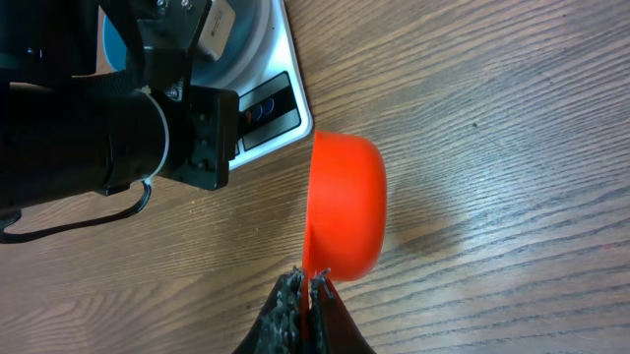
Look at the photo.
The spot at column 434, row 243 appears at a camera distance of 228 mm.
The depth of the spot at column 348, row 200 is 113 mm.
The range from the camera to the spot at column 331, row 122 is 288 mm.
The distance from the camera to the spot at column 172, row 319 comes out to 343 mm.
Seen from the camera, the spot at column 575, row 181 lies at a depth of 194 mm.
